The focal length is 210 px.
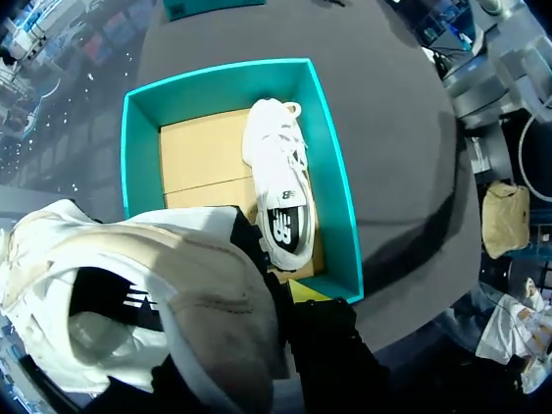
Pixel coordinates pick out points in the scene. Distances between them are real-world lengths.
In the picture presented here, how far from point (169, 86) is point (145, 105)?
0.063 meters

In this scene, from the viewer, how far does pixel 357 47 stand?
0.434 m

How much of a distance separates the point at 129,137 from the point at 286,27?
491 millimetres

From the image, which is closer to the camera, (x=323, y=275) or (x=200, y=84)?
(x=200, y=84)

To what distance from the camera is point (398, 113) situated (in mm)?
433

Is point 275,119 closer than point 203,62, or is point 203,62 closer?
point 275,119

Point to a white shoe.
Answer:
(120,284)

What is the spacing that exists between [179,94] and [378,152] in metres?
0.421

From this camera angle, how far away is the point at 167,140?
0.364 metres

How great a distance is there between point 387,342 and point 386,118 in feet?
1.915

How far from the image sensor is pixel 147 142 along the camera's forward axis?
30.9 cm

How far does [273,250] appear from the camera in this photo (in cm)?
27.4

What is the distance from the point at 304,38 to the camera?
41.6cm

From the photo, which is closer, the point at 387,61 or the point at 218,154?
the point at 218,154

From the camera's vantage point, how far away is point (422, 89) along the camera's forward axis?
17.78 inches

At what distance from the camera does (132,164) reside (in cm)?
25.5

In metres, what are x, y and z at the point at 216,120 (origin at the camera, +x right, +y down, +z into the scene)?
(-0.120, -0.174, 0.379)

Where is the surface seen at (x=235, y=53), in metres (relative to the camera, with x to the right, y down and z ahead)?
(-0.098, -0.368, 0.393)
